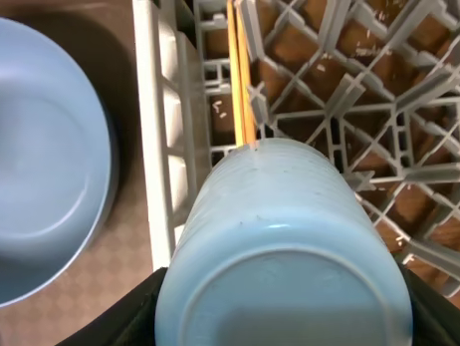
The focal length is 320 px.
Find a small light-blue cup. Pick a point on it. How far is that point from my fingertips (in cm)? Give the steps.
Where the fingertips would meet: at (272, 294), depth ≈ 9.5 cm
Small light-blue cup: at (286, 237), depth ≈ 6.6 cm
Ahead = object depth − fingertip depth = 6.6 − 9.5 = -2.9 cm
Right of the fingertips ≈ 0.3 cm
Down from the fingertips ≈ -2.2 cm
Total distance = √(ahead² + right² + down²) = √((-2.9)² + 0.3² + (-2.2)²) = 3.7 cm
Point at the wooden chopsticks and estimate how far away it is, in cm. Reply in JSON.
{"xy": [241, 78], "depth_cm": 23.8}
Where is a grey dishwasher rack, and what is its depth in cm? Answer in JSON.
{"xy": [435, 118], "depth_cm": 25.2}
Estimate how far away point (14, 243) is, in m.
0.260
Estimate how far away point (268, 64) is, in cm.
24.9
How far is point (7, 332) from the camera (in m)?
0.261
